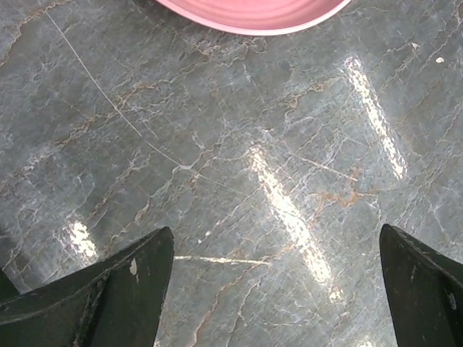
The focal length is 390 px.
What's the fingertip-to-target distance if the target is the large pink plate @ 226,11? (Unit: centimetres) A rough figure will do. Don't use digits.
Fifteen centimetres.

